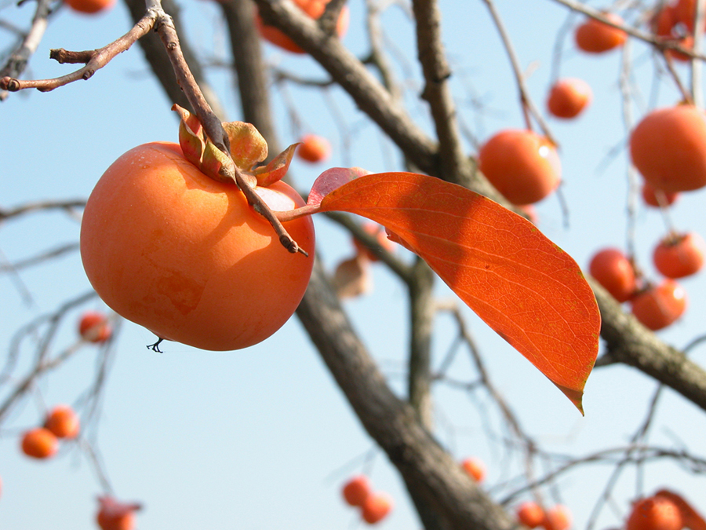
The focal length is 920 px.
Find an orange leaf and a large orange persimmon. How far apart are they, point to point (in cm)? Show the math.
Orange leaf: pixel (490, 267), depth ~ 29.1 cm
Large orange persimmon: pixel (192, 250), depth ~ 27.6 cm
Offset in the image plane ~ 9.2 cm
Depth offset = 29.1 - 27.6 = 1.5 cm
Distance = sqrt(offset in the image plane**2 + depth offset**2) = sqrt(9.2**2 + 1.5**2) = 9.3 cm
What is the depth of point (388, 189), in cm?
28.0
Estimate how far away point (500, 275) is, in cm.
29.1
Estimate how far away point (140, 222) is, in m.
0.277
